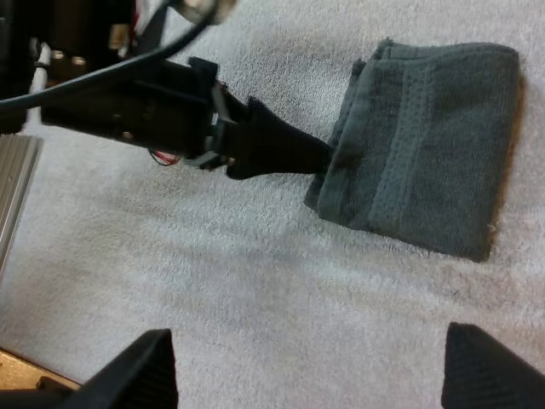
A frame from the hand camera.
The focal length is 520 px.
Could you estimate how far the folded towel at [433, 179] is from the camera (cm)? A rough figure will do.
approximately 39 cm
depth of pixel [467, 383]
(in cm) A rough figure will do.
approximately 10 cm
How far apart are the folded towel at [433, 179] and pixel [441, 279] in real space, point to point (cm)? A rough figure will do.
approximately 7 cm
